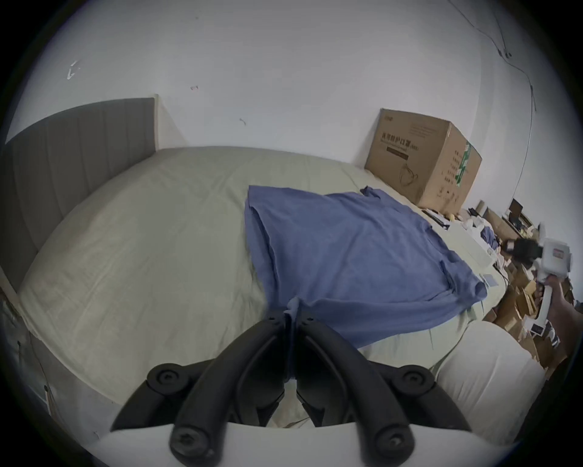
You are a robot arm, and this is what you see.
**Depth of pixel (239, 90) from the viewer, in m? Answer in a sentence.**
The estimated depth of pixel (239, 90) from the camera is 0.765 meters.

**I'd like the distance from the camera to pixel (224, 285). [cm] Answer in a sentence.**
The distance between the lens and pixel (224, 285) is 21.9 centimeters.

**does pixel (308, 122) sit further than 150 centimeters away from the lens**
no

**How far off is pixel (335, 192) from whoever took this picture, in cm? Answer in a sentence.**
Along the camera's viewing axis, pixel (335, 192) is 56.9 centimeters out.

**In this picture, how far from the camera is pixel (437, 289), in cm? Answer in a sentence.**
Pixel (437, 289) has a depth from the camera of 26.1 centimeters.

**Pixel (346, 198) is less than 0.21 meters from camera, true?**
no

